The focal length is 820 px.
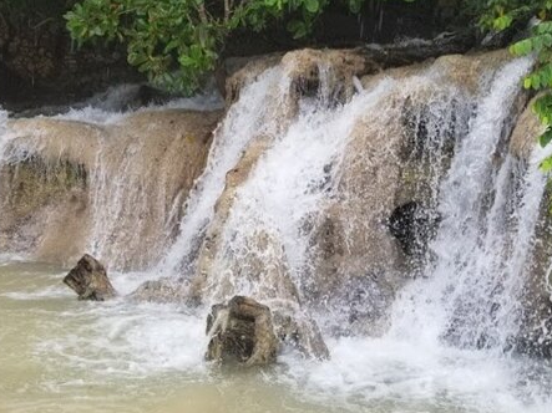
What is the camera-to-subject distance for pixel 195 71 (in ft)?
29.2

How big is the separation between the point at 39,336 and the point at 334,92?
3.67 m

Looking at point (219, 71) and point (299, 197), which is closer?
point (299, 197)

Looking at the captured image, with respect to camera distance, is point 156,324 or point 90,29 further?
point 90,29

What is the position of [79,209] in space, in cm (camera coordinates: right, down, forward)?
(-227, 3, 964)

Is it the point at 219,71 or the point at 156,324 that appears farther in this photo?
the point at 219,71

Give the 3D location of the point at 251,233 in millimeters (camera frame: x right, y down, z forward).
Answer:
(-206, 223, 6879)

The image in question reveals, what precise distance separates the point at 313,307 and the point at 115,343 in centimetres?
162

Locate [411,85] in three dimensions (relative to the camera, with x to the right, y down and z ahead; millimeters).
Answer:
(1181, -1057, 7086)

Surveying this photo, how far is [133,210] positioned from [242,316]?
395 centimetres

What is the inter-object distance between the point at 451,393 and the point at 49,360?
104 inches

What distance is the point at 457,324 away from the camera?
20.4ft

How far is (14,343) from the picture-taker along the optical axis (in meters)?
5.92

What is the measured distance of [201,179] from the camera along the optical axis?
346 inches

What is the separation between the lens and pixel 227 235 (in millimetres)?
7032

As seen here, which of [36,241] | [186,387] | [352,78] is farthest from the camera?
[36,241]

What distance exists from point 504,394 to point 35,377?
2.93m

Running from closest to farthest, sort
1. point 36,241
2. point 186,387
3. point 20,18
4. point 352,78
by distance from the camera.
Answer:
point 186,387 < point 352,78 < point 36,241 < point 20,18

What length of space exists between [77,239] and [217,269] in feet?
9.91

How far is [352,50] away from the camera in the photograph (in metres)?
8.66

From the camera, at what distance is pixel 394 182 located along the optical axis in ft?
22.7

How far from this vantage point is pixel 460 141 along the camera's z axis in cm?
688

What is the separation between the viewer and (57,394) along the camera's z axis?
490 cm
